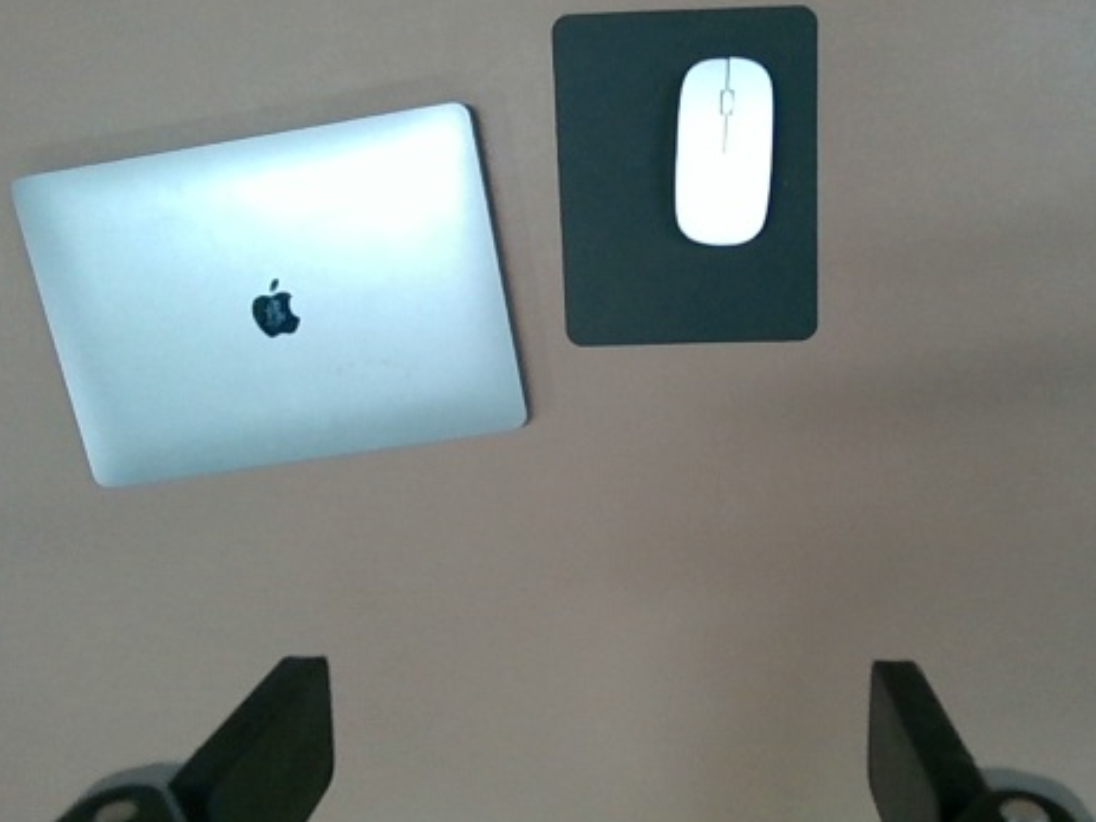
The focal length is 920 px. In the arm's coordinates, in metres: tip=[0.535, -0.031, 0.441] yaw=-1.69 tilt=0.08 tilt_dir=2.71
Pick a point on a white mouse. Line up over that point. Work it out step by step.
White mouse: pixel (726, 126)
Going straight down, the gripper lands at: (657, 347)
Gap right in the image ≈ 0.045 m
Gap up in the image ≈ 0.139 m
Image right, in the arm's axes = (cos(yaw), sin(yaw)) = (cos(-1.69), sin(-1.69)) = (-0.119, -0.993)
Image up, in the arm's axes = (-sin(yaw), cos(yaw)) = (0.993, -0.119)
Move = gap right · image right + gap up · image up = 0.045 · (-0.119, -0.993) + 0.139 · (0.993, -0.119) = (0.133, -0.061) m
New position = tip + move = (0.535, -0.031) + (0.133, -0.061) = (0.668, -0.092) m
Length of the move = √(0.133² + (-0.061)²) = 0.146 m
Lined up already (within 0.02 m)? 0.146 ≥ 0.02, so no
